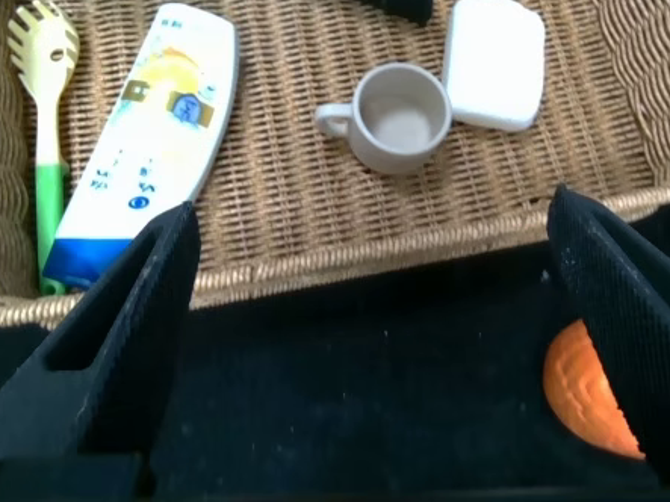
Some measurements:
Scanning the photo from left to right, which object comes up first: the white cup or the white soap-like block seen at (x=496, y=32)? The white cup.
If the white cup and the white soap-like block seen at (x=496, y=32) swapped places, which way would the white soap-like block seen at (x=496, y=32) have to move across the image, left or right? Left.
Once the picture is rotated 180 degrees, which would have the larger top-origin y pixel value, the white cup or the white soap-like block seen at (x=496, y=32)? The white soap-like block.
